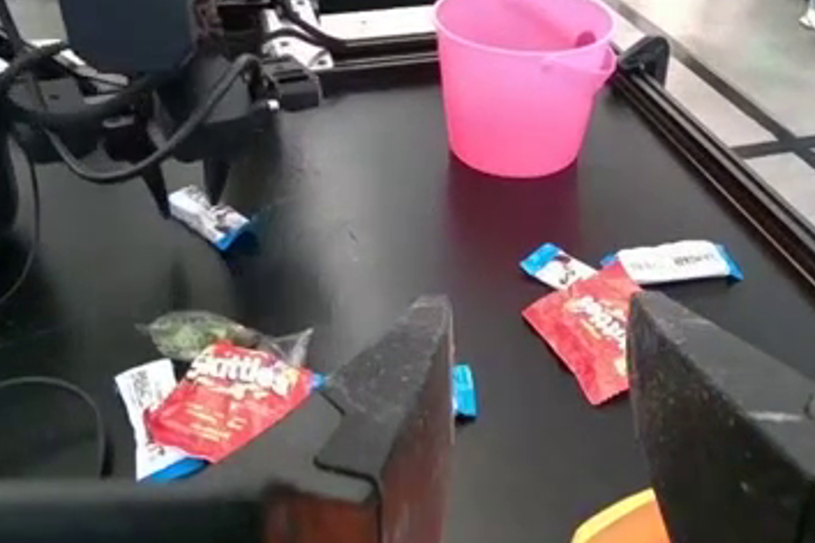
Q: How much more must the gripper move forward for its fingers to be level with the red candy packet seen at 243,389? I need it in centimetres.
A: Roughly 23.6 centimetres.
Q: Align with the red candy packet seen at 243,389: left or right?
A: Left.
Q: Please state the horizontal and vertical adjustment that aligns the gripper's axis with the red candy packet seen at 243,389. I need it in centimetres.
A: Left by 12.6 centimetres, down by 17.0 centimetres.
